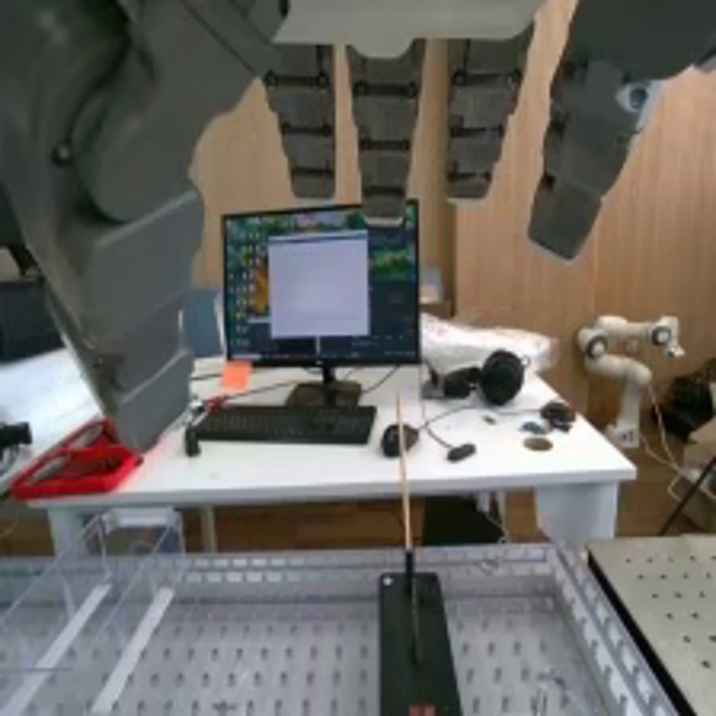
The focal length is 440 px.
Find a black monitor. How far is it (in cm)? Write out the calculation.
Position in the image: (327, 289)
Endpoints: (225, 302), (417, 302)
Apparent span = 417 - 225 = 192 px
Physical span ≈ 53.6 cm
Depth = focal length × physical span / apparent span = 440 × 53.6 / 192 = 122.8 cm
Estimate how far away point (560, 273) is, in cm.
271.1
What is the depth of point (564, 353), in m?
2.781
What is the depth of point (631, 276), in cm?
282.3
